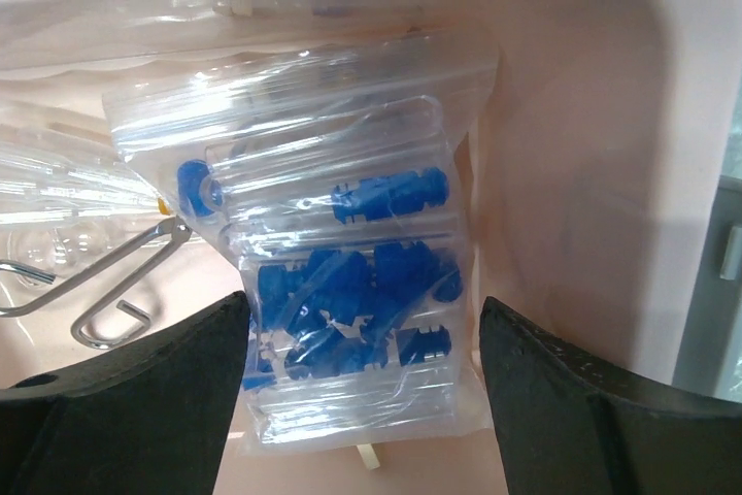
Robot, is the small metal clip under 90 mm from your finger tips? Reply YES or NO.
NO
